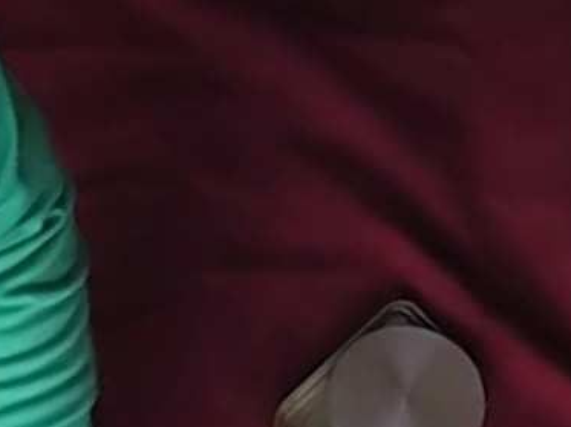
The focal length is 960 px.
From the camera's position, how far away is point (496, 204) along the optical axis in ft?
1.75

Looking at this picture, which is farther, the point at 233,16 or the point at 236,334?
the point at 233,16

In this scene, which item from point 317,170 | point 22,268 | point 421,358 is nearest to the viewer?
point 22,268

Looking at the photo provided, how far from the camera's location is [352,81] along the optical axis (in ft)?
1.83

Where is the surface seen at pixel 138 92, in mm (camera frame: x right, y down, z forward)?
(-86, -71, 564)

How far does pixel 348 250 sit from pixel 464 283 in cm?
6.5

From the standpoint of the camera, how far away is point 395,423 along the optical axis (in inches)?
18.68

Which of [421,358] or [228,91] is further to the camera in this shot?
[228,91]

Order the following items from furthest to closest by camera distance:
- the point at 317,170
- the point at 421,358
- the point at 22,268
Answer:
the point at 317,170, the point at 421,358, the point at 22,268

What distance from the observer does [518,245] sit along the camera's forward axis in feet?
1.72

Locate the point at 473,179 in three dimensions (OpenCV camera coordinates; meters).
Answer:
(0.107, -0.019, 0.538)

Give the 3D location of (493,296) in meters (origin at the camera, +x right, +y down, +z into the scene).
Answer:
(0.112, 0.044, 0.514)

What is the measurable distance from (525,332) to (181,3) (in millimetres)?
277

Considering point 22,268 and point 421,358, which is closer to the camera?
point 22,268

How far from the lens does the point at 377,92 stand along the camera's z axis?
21.83 inches

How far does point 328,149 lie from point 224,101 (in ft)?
0.22

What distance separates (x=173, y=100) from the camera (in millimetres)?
560

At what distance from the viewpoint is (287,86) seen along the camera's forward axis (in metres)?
0.56

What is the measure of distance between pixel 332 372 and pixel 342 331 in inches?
0.99

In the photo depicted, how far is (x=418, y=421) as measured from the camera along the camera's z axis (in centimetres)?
47.5

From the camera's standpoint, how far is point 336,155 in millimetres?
542

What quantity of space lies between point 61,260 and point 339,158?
205 millimetres

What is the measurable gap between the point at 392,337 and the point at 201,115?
0.17 metres
